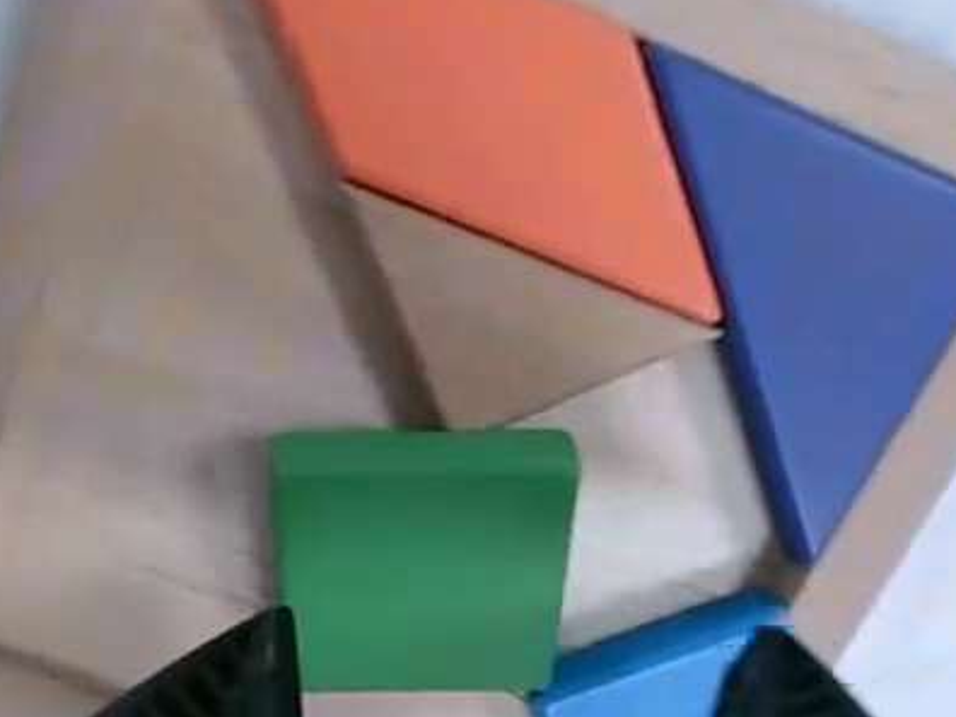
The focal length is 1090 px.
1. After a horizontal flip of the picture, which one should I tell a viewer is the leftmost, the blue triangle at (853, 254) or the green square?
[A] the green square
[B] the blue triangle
[B] the blue triangle
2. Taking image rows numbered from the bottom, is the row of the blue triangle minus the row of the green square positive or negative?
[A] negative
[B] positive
[B] positive
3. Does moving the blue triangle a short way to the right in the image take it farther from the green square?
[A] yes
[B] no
[A] yes
